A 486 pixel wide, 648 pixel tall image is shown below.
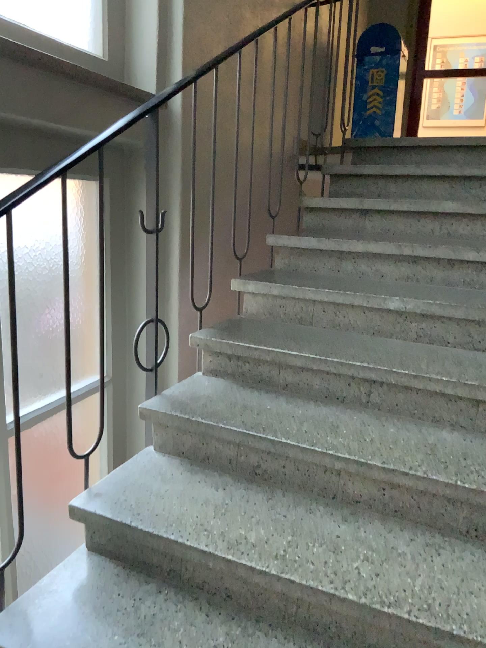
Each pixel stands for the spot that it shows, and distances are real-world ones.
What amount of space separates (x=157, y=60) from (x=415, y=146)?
4.60ft

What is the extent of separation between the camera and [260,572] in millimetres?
1237

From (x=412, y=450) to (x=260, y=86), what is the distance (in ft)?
5.18

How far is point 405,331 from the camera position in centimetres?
191

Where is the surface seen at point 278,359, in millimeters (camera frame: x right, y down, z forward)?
(122, 143, 1808)

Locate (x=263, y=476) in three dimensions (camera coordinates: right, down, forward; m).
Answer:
(0.06, 0.46, 1.56)

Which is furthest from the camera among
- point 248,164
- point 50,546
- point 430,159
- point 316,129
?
point 316,129

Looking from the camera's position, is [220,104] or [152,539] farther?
[220,104]

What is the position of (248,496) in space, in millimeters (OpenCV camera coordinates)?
(17, 503, 1513)

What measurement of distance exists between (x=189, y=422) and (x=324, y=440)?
417 millimetres

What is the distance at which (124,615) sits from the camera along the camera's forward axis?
1281 mm

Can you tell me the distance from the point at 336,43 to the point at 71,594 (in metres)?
2.80

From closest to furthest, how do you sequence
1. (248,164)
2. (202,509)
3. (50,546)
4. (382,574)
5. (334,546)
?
(382,574) → (334,546) → (202,509) → (50,546) → (248,164)

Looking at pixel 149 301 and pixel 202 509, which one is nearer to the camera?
pixel 202 509

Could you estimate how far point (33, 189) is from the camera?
123 cm

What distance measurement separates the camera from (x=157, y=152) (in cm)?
225

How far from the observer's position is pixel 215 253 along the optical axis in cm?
257

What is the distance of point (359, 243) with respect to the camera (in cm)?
226

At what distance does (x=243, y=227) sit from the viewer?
2330 mm

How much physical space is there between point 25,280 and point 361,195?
1.89 m

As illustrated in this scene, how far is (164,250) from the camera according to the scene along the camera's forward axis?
7.66 feet

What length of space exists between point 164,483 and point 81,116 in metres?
1.18

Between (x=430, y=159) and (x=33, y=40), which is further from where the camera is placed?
(x=430, y=159)
